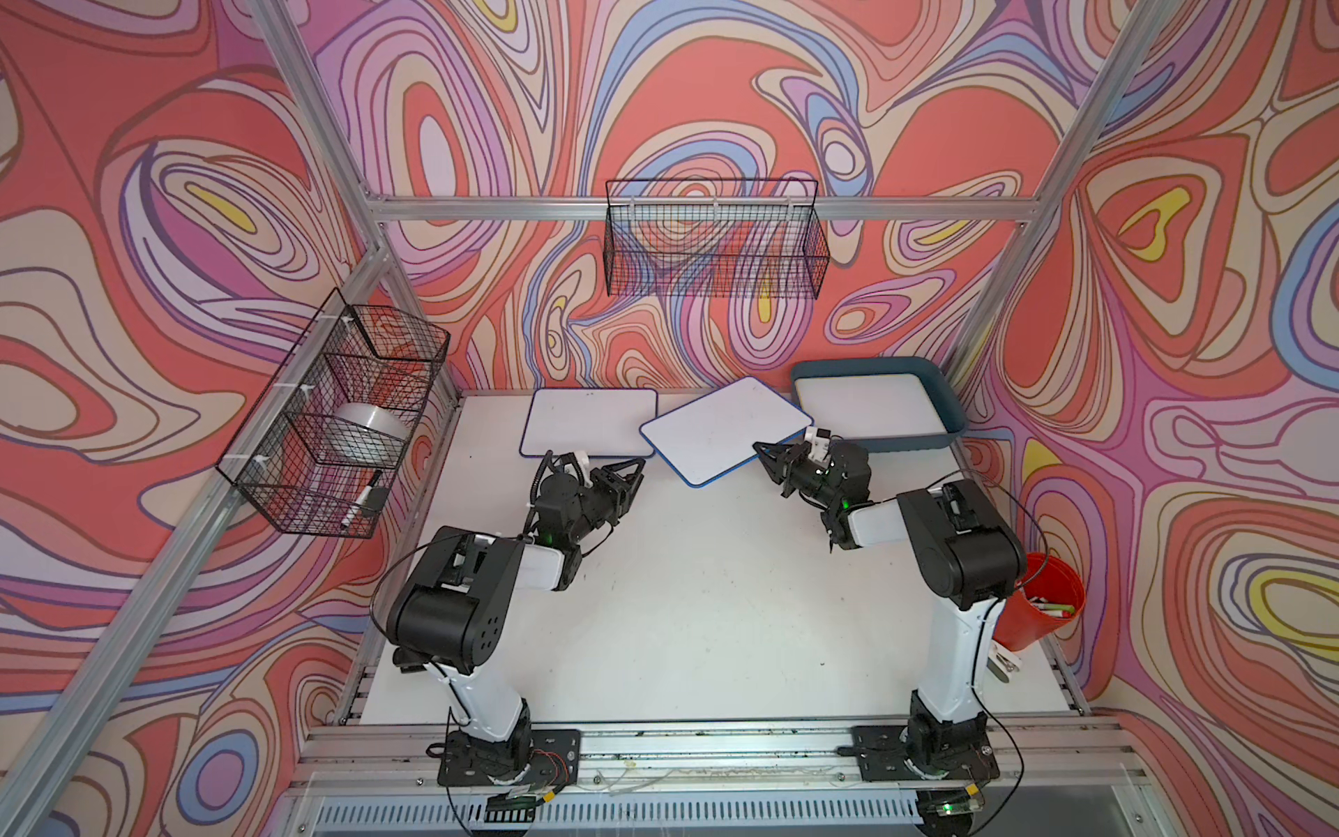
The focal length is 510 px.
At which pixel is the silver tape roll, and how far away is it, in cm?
(374, 434), 70.8 cm
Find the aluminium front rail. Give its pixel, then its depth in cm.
(335, 762), 75.9 cm
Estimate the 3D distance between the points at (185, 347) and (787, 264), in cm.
93.9
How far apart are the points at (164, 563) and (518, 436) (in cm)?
64.2
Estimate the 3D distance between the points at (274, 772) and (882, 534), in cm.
90.4
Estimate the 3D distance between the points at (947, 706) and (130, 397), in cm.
97.9
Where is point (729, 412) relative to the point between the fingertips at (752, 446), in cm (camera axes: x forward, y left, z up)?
9.5, 3.3, 6.9
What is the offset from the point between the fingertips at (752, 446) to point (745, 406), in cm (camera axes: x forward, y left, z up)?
10.0, -0.1, 8.1
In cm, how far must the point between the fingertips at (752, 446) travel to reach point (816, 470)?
13.6
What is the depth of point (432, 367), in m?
0.814
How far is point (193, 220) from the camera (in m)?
0.594
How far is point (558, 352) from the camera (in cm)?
117.7
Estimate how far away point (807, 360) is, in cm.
121.2
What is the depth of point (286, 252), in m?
0.740
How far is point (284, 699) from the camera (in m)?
0.728
